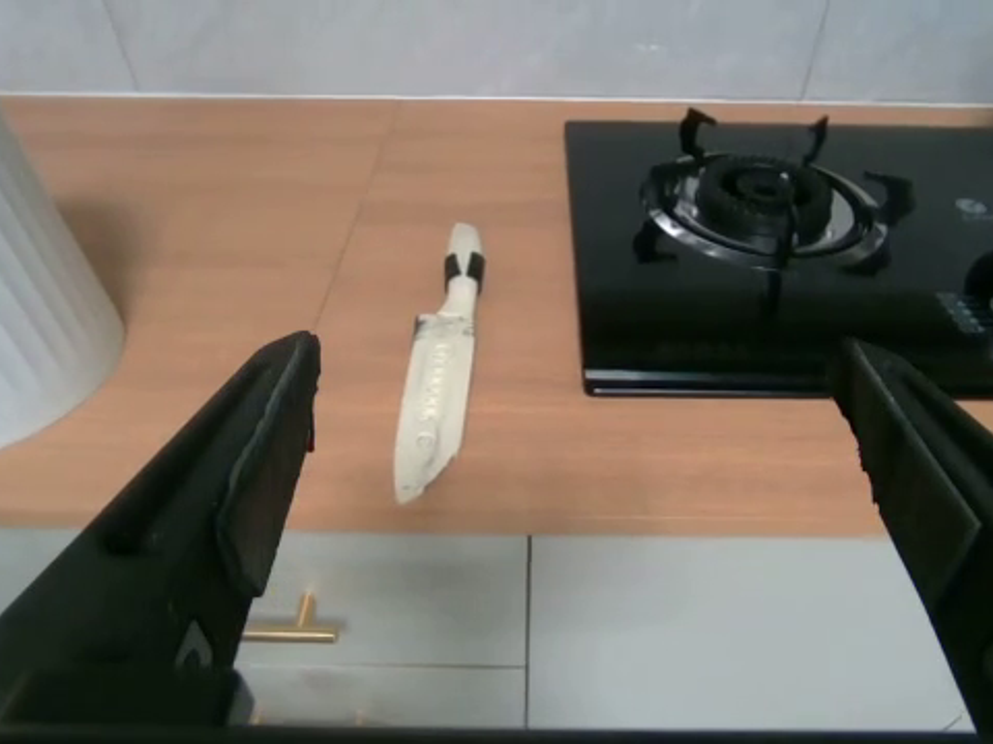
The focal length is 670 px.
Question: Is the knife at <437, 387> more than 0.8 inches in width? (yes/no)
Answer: Yes.

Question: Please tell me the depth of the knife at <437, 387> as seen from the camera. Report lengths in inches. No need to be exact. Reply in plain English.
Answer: From the lens, the knife at <437, 387> is about 16 inches away.

